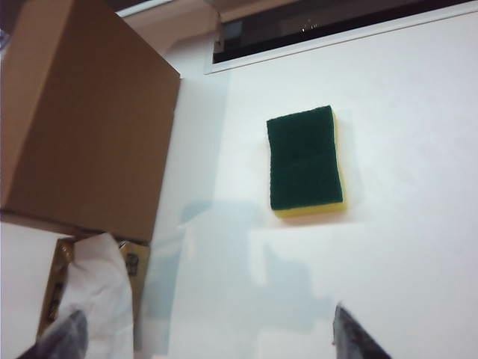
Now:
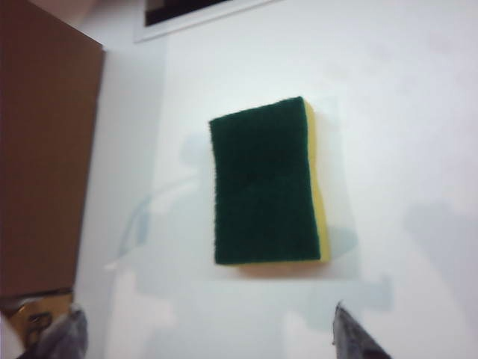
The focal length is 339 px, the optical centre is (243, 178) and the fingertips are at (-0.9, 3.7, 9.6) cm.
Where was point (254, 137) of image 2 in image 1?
[298, 130]
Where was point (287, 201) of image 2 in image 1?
[320, 168]
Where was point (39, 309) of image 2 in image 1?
[133, 250]
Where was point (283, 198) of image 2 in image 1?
[318, 167]
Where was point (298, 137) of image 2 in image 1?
[327, 130]
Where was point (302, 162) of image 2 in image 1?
[330, 145]
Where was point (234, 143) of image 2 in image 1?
[284, 134]
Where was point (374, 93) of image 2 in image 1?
[375, 106]
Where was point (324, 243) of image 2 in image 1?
[344, 194]
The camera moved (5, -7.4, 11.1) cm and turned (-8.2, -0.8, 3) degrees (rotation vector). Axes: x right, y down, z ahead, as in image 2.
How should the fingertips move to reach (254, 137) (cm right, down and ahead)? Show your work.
Match in image 1: (298, 130)
Lens distortion: small
With the camera's turn undone = (298, 130) rotated by (8.2, 0.8, -3) degrees = (301, 76)
Disparity in y = 76 − 137 = -61 px
Pixels from centre = 76 − 178 = -102 px
Depth = (focal length × move down − pixels from centre × move ahead) ÷ disparity = (339 × (-7.4) − (-102) × 11.1) ÷ (-61) = (-2508.6 − (-1132.2)) ÷ (-61) = -1376.4 ÷ (-61) = 22.6 cm
Right of the camera = (x − centre x) × depth ÷ focal length = (254 − 243) × 22.6 ÷ 339 = 0.7 cm
Down from the camera = (y − centre y) × depth ÷ focal length = (137 − 178) × 22.6 ÷ 339 = -2.7 cm
Offset = (right, down, depth) − fingertips = (0.7, -2.7, 22.6) − (-0.9, 3.7, 9.6) = (1.6, -6.4, 13.0) cm
Between the fingers? no
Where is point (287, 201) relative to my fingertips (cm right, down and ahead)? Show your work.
Match in image 1: (320, 168)
Lens distortion: small
With the camera's turn undone = (320, 168) rotated by (8.2, 0.8, -3) degrees = (324, 115)
Disparity in y = 115 − 201 = -86 px
Pixels from centre = 115 − 178 = -63 px
Depth = (focal length × move down − pixels from centre × move ahead) ÷ disparity = (339 × (-7.4) − (-63) × 11.1) ÷ (-86) = (-2508.6 − (-699.3)) ÷ (-86) = -1809.3 ÷ (-86) = 21.0 cm
Right of the camera = (x − centre x) × depth ÷ focal length = (287 − 243) × 21.0 ÷ 339 = 2.7 cm
Down from the camera = (y − centre y) × depth ÷ focal length = (201 − 178) × 21.0 ÷ 339 = 1.4 cm
Offset = (right, down, depth) − fingertips = (2.7, 1.4, 21.0) − (-0.9, 3.7, 9.6) = (3.6, -2.3, 11.4) cm
Between the fingers? no
